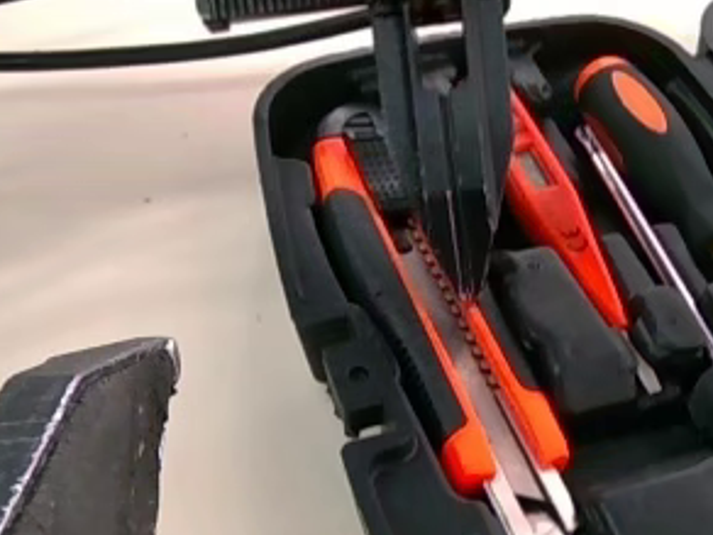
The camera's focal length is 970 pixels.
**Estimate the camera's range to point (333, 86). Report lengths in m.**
0.281 meters

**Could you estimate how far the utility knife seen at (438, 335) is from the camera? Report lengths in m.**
0.231 meters

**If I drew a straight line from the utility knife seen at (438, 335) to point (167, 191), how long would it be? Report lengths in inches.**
4.1 inches

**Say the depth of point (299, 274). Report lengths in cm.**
23.2 centimeters

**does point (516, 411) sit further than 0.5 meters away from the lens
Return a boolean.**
false

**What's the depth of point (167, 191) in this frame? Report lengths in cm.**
29.2 centimeters

